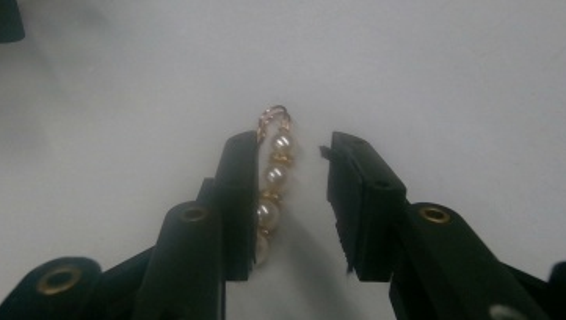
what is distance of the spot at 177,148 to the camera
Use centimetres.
I'd estimate 14.9 centimeters.

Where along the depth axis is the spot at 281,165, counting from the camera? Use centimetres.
Roughly 14.0 centimeters.

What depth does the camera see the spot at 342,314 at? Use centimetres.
Depth: 10.8 centimeters.

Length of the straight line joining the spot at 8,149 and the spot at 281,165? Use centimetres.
Approximately 13.3 centimeters.

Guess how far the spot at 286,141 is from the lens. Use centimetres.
Its depth is about 14.6 centimeters.

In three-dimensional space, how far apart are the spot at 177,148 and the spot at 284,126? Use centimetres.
It comes to 4.8 centimeters.

